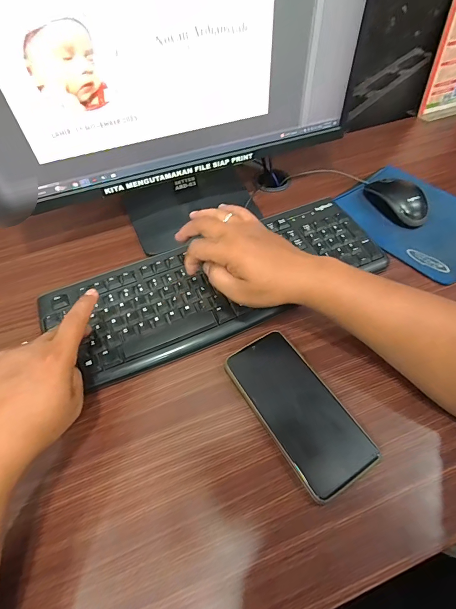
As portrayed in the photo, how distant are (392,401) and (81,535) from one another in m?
0.32

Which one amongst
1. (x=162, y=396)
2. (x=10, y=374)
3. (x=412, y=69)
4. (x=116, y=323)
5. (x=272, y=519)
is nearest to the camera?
(x=10, y=374)

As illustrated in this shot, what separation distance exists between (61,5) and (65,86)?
0.214ft

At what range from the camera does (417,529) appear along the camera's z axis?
0.28m

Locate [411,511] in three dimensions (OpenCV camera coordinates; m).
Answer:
(0.160, 0.181, 0.289)

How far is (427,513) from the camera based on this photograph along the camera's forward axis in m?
0.29

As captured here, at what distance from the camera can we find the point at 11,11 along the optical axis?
0.956ft

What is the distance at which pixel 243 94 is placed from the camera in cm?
41.5

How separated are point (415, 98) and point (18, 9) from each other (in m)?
0.70

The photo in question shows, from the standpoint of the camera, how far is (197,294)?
0.41m

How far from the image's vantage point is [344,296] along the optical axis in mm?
316

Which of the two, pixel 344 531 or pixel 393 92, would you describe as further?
pixel 393 92

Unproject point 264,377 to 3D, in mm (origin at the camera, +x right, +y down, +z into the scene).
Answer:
(39, 78, 353)

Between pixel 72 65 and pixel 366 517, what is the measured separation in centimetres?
51.1

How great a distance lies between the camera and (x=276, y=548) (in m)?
0.28

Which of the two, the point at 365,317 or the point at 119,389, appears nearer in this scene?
the point at 365,317

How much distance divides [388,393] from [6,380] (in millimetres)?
355

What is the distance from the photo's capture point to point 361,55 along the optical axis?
567 mm

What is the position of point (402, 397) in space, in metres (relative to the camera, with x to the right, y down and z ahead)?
(0.182, 0.097, 0.345)

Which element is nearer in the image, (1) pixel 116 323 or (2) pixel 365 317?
(2) pixel 365 317

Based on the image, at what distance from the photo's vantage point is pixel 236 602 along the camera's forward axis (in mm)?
256

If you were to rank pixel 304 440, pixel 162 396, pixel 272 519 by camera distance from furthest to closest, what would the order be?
pixel 162 396, pixel 304 440, pixel 272 519

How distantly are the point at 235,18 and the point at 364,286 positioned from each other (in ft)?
1.04
